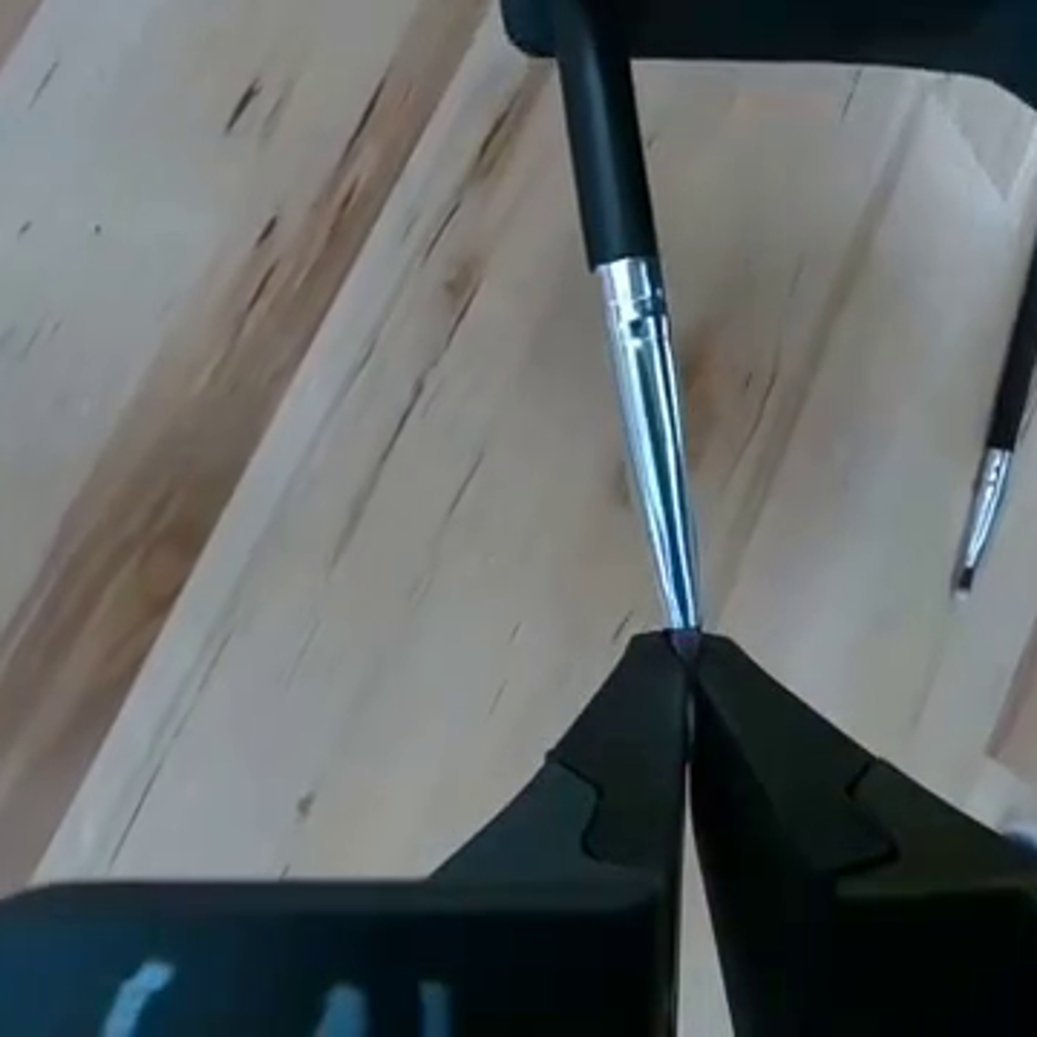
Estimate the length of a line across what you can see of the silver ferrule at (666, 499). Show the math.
True size ≈ 4.0 cm
Edge pixels: (627, 261), (688, 628)
Apparent size = √((688 − 627)² + (628 − 261)²) = 372 px
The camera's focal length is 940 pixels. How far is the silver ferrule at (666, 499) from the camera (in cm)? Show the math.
Depth = focal length × true size ÷ apparent size = 940 × 4.0 ÷ 372 = 10.1 cm
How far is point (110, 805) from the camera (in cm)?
12.0
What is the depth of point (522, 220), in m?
0.14
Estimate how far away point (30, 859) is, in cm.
11.5
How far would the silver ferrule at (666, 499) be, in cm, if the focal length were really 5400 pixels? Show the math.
Depth = focal length × true size ÷ apparent size = 5400 × 4.0 ÷ 372 = 58.1 cm
